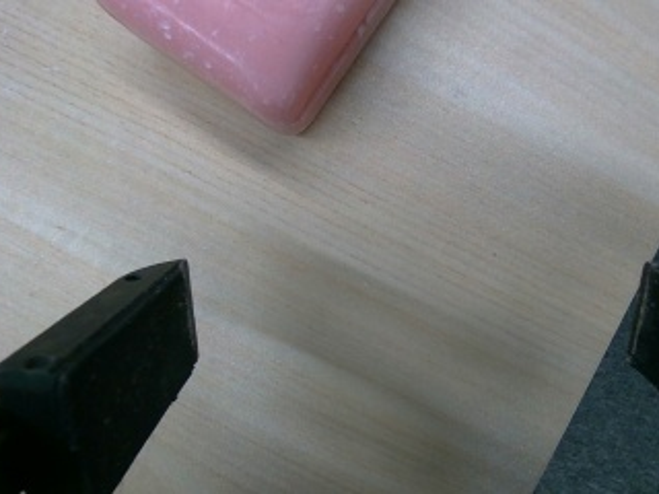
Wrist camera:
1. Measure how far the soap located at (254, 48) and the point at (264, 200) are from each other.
4 cm.
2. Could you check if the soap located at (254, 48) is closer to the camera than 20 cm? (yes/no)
Yes.
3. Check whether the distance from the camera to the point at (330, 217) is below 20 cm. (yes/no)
Yes.
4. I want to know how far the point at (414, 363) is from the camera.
12 cm.
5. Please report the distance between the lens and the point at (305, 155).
12 cm.
